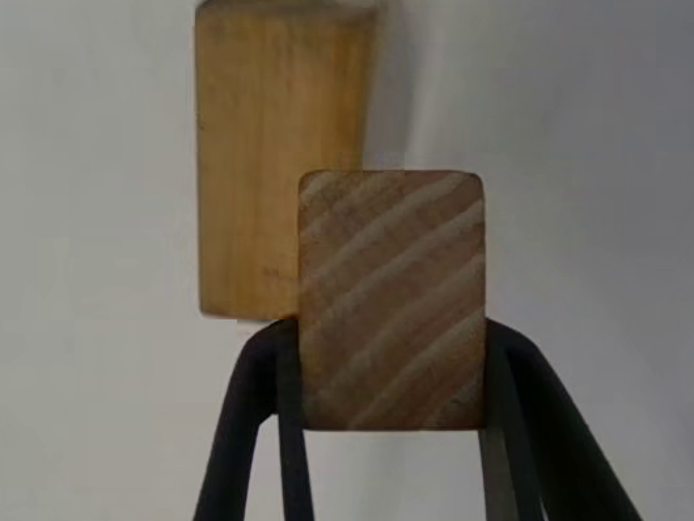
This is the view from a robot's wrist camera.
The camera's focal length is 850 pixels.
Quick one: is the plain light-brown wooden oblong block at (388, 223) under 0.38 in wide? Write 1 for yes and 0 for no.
0
